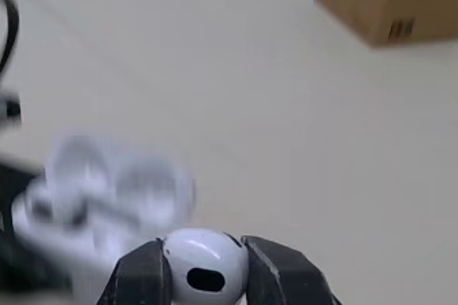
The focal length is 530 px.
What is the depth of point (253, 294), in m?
0.092
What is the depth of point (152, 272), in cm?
8.2
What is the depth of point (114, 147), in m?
0.170
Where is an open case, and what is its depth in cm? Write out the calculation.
Location: (99, 208)
Endpoints: (50, 260), (151, 152)
Span in pixels = √((151 - 50)² + (260 - 152)²) = 148 px
Physical span ≈ 4.5 cm
Depth = focal length × physical span / span in pixels = 530 × 4.5 / 148 = 16.1 cm
